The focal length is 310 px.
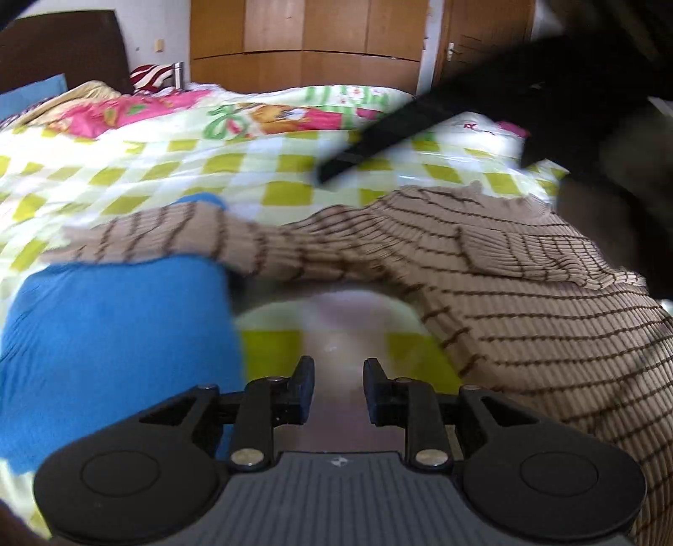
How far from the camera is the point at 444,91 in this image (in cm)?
8.8

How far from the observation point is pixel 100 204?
332 millimetres

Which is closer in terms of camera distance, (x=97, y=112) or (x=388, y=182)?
(x=388, y=182)

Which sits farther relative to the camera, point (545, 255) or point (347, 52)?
point (347, 52)

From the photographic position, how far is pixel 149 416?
0.234 ft

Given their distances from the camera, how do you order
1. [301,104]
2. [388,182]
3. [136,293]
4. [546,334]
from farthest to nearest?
[301,104], [388,182], [546,334], [136,293]

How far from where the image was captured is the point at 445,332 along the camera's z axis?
0.212 m

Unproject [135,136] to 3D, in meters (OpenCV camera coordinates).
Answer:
(-0.399, -0.307, 0.465)

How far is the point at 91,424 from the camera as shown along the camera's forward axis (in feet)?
0.310

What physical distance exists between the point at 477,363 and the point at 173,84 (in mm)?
1676

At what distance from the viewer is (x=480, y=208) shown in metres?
0.370

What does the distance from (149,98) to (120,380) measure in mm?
1138

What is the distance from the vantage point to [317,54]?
1.678 metres

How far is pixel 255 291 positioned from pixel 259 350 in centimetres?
5.3

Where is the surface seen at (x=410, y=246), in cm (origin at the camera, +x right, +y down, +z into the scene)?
(6.5, -4.1, 27.6)

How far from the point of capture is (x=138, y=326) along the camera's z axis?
0.444 ft

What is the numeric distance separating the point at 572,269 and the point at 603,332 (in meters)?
0.097

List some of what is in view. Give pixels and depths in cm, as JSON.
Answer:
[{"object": "sweater", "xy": [525, 302], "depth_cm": 24.3}, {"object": "blue garment", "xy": [113, 336], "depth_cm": 13.1}]
